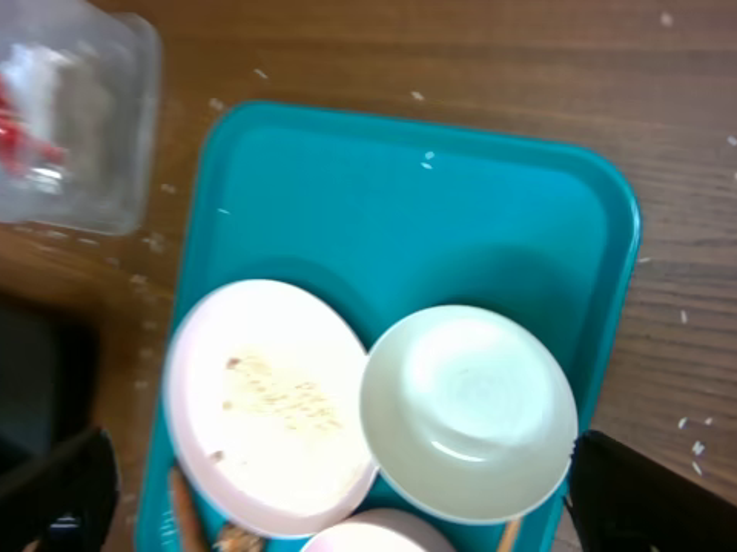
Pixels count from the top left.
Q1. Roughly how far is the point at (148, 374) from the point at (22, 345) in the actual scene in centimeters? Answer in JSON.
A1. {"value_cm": 17.2}

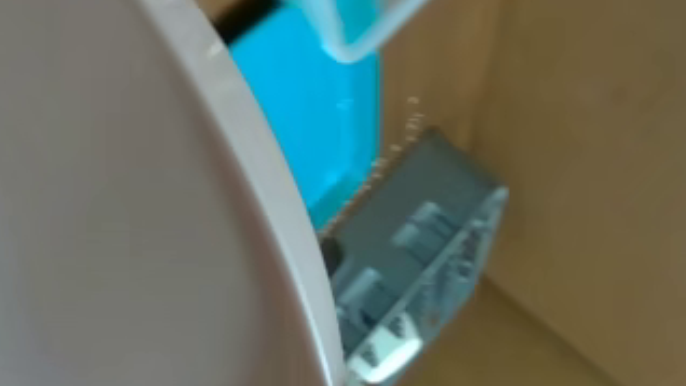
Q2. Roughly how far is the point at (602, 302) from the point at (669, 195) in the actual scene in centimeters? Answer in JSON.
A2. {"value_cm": 33.6}

